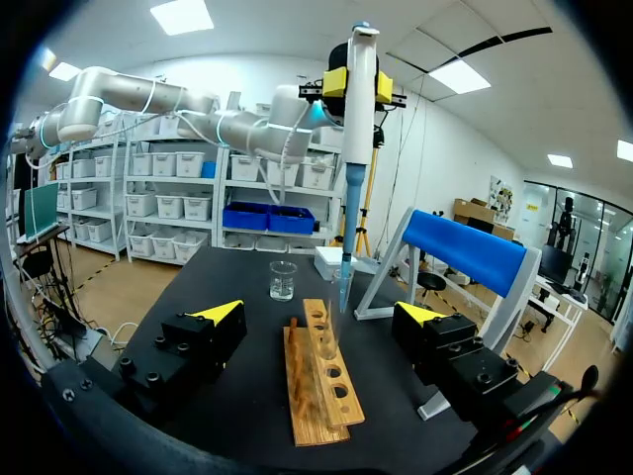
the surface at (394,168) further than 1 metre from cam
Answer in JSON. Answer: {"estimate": true}
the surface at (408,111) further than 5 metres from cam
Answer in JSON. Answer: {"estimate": false}
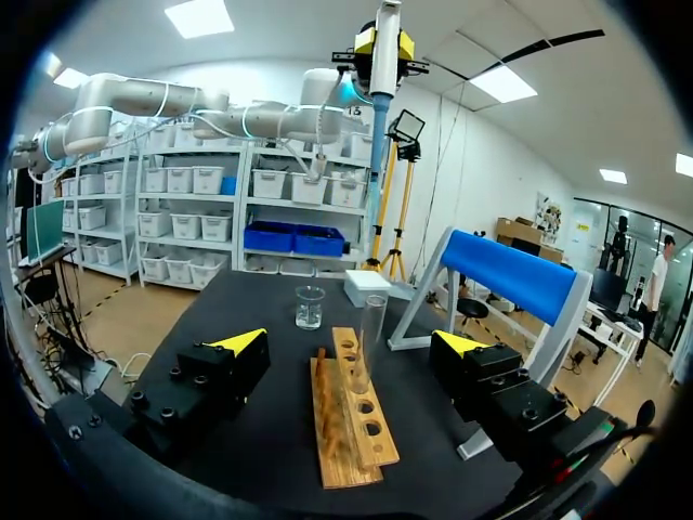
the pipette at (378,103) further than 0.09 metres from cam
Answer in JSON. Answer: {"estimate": true}
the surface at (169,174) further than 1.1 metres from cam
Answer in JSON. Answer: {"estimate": true}
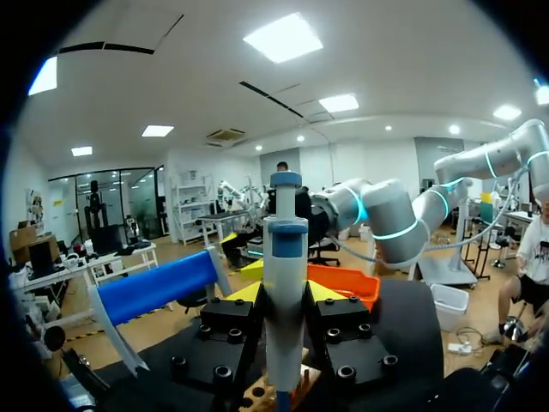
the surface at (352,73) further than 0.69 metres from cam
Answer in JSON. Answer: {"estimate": true}
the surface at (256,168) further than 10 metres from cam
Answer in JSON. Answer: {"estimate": false}
